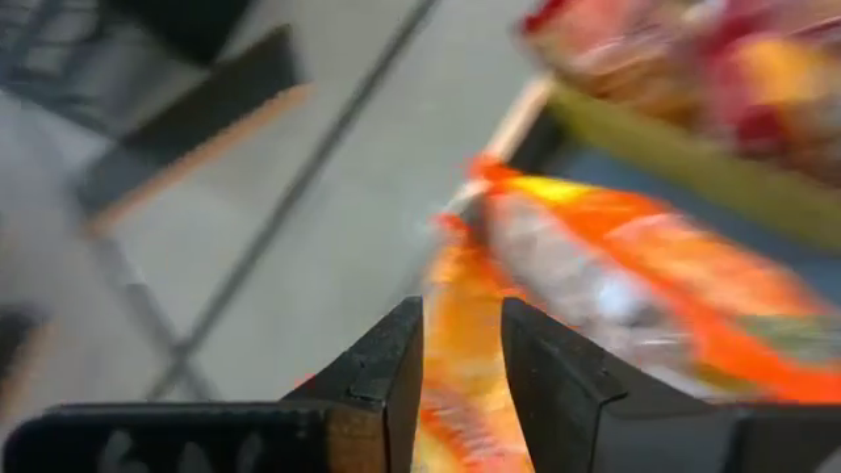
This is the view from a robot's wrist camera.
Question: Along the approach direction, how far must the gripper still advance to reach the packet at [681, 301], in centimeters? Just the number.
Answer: 0.6

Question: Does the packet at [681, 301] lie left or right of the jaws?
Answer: right

